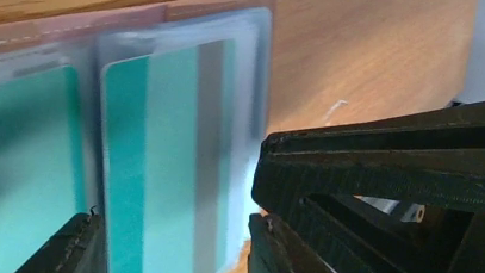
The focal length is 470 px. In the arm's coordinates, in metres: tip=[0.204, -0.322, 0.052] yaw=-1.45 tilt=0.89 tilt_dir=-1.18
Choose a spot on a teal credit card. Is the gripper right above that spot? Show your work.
Teal credit card: at (168, 101)
Spot straight below the gripper: (68, 185)
Gap right in the picture ≈ 0.033 m
Gap up in the picture ≈ 0.015 m
Picture right, in the arm's axes = (cos(yaw), sin(yaw)) = (cos(-1.45), sin(-1.45)) = (0.121, -0.993)
Picture up, in the arm's axes = (-sin(yaw), cos(yaw)) = (0.993, 0.121)
Move = gap right × picture right + gap up × picture up = 0.033 × (0.121, -0.993) + 0.015 × (0.993, 0.121) = (0.019, -0.031) m
New position = tip + move = (0.204, -0.322) + (0.019, -0.031) = (0.223, -0.353) m
Distance to move = √(0.019² + (-0.031)²) = 0.036 m
Lined up (within 0.02 m)? 0.036 ≥ 0.02, so no
